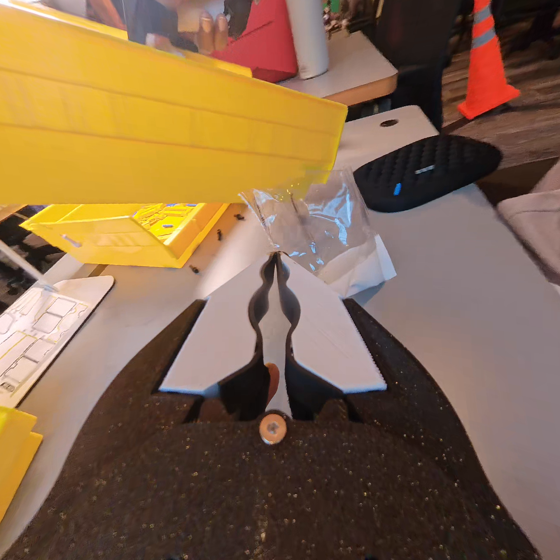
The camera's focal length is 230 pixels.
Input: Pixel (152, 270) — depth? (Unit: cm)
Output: Depth: 37.7 centimeters.
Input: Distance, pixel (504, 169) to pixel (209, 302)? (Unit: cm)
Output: ~50.2 centimeters
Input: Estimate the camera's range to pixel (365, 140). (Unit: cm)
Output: Its depth is about 46.8 centimeters.
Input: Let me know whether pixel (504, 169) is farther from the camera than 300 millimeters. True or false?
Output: True.
